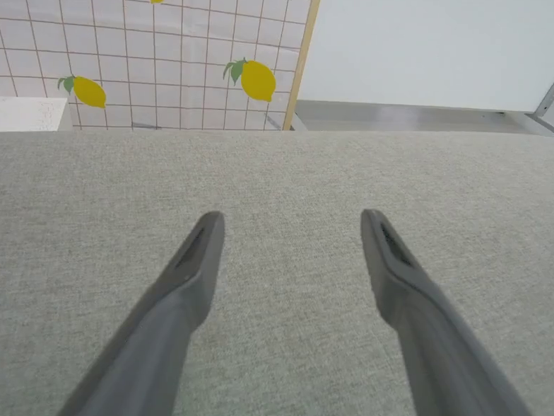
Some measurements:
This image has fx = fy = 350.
camera to the plain white board at pixel (x=449, y=26) distance pls
Reply in plain English.
The camera is separated from the plain white board at pixel (x=449, y=26) by 894 millimetres.

Please report the distance between the lens and point (x=535, y=34). Reply in plain English.
The depth at point (x=535, y=34) is 996 millimetres.

Could you estimate how far point (x=189, y=88) is from the camera? Reply in plain English.
Point (x=189, y=88) has a depth from the camera of 650 millimetres.

